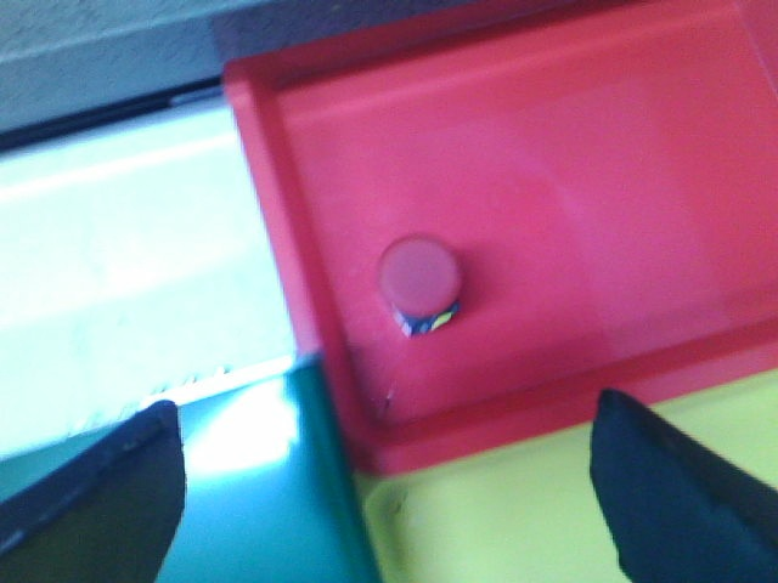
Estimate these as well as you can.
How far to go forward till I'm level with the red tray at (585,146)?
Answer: 25.8 cm
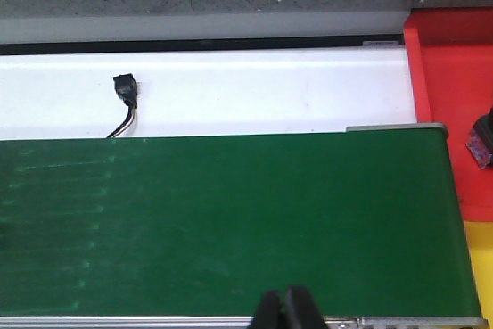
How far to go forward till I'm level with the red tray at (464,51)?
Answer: 40.4 cm
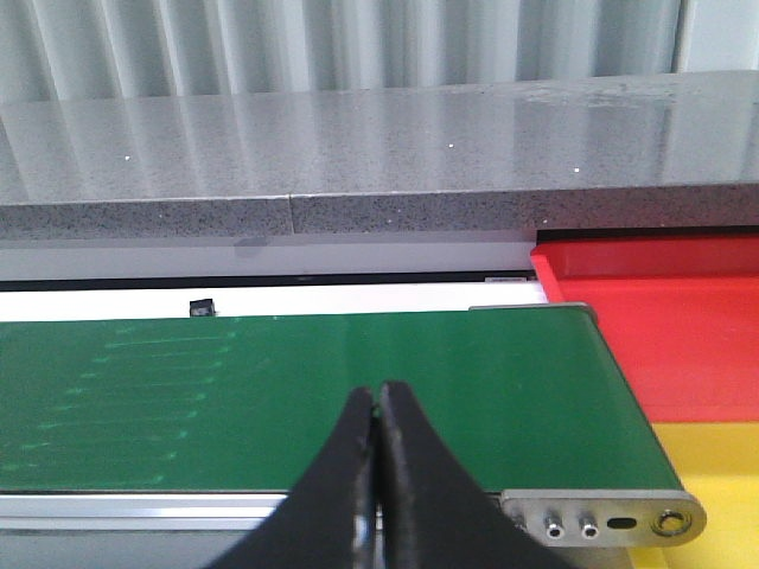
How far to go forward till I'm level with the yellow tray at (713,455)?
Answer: 17.4 cm
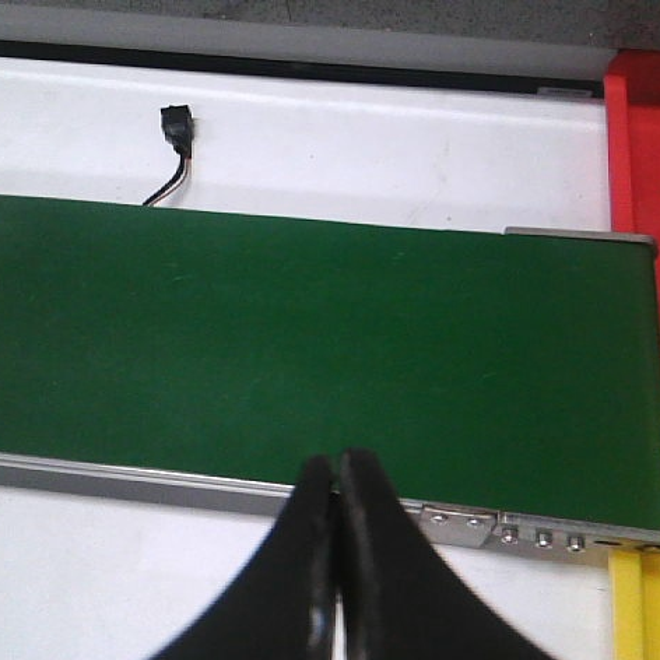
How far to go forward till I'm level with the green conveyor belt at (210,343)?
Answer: 22.5 cm
